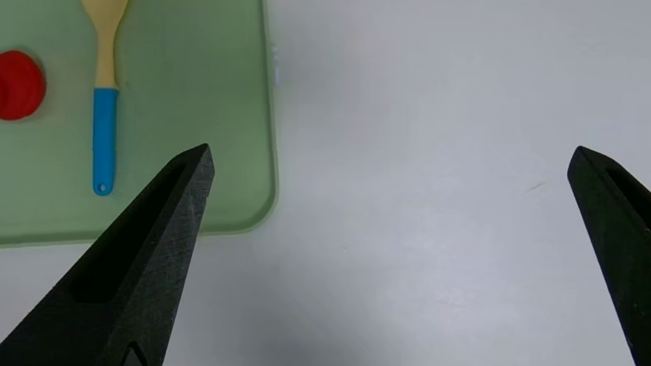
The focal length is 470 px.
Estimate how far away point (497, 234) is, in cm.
37.0
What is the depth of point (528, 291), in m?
0.375
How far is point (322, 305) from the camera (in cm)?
37.0
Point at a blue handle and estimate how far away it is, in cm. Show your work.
Pixel: (105, 94)
Endpoints: (102, 195), (106, 88)
Apparent size = √((106 − 102)² + (195 − 88)²) = 107 px
True size ≈ 7.7 cm
Depth = focal length × true size ÷ apparent size = 470 × 7.7 ÷ 107 = 33.8 cm
